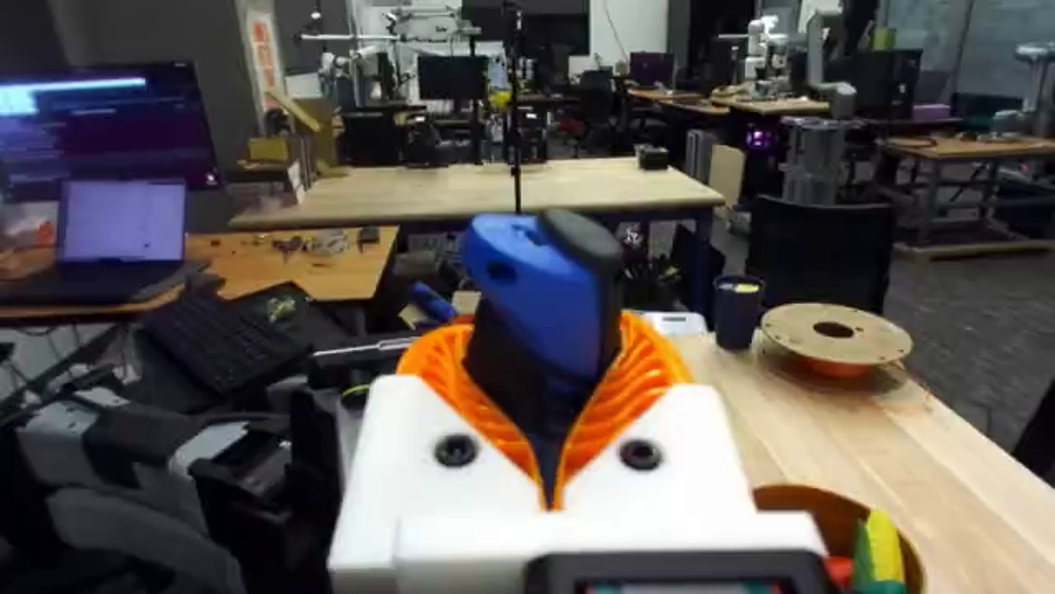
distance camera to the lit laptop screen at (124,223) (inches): 71
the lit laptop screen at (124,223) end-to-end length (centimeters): 38
